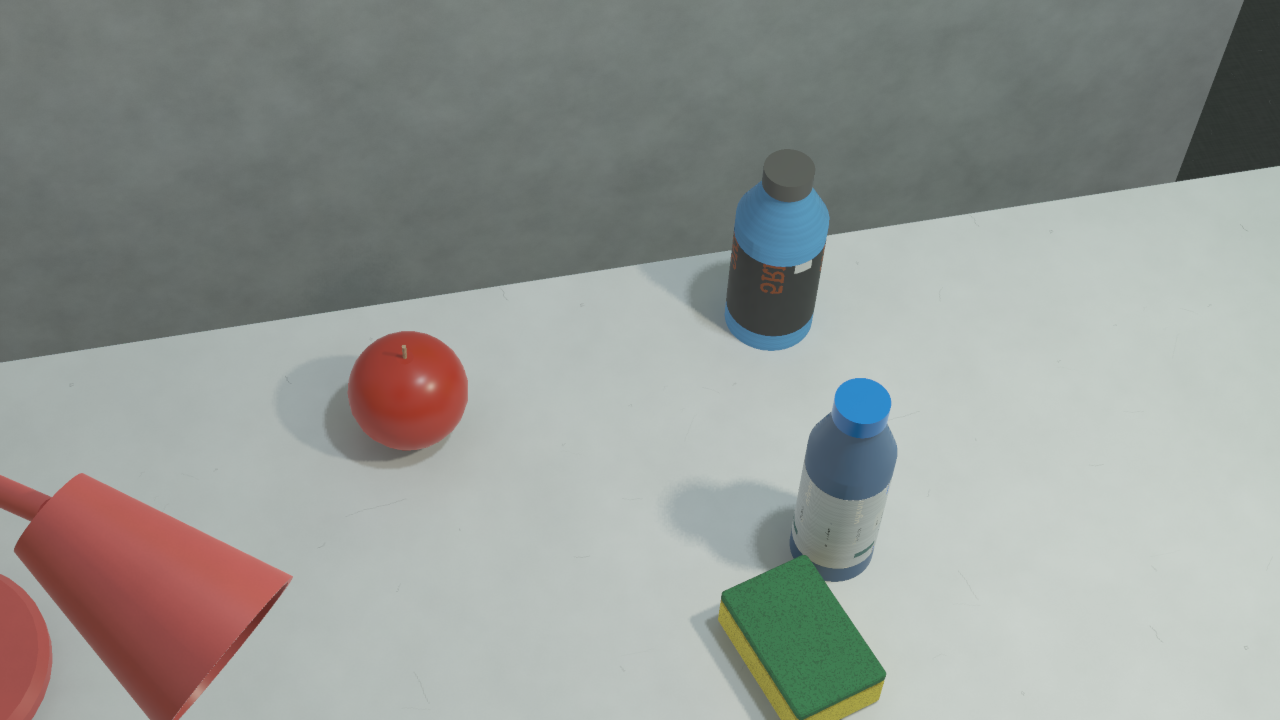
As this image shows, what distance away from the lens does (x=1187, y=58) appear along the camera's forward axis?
176.7cm

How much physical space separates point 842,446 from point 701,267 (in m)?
0.261

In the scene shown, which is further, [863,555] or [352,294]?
[352,294]

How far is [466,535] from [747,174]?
714mm

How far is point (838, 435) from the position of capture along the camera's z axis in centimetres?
102.4

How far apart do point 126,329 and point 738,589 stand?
847 mm

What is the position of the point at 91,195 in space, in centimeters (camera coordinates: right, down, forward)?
(-45.0, -13.5, 158.8)

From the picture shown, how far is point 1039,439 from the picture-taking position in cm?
118.1

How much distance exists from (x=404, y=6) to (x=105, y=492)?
81.9 centimetres

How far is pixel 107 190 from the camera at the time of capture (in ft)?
5.210

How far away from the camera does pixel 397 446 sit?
3.715 ft

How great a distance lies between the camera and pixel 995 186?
185.2cm

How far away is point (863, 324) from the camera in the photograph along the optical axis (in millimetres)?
1230

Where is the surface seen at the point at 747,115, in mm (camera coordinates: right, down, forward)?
(94, -214, 1693)

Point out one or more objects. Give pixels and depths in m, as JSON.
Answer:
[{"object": "bottle", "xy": [845, 482], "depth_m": 1.034}]

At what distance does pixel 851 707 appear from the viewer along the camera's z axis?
3.460 ft

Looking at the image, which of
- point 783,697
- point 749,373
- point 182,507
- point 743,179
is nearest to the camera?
point 783,697

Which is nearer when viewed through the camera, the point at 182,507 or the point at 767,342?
the point at 182,507
